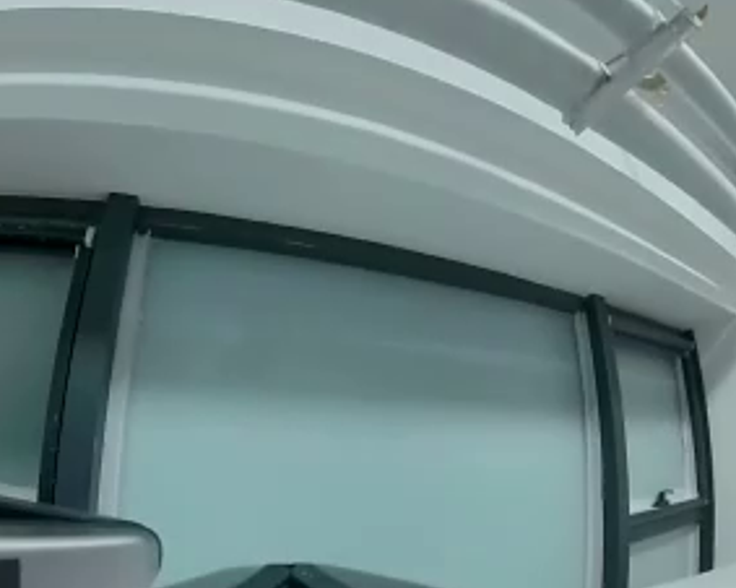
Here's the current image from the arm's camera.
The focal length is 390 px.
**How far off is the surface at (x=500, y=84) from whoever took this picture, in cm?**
roughly 103.6 centimetres

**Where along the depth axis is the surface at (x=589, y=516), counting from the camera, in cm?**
roughly 123.5 centimetres

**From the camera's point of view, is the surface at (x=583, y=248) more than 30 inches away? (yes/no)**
yes

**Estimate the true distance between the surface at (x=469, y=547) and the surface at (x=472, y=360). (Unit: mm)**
roughly 566 millimetres

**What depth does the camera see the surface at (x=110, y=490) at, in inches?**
roughly 26.4 inches

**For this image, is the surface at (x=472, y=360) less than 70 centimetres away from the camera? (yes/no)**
no

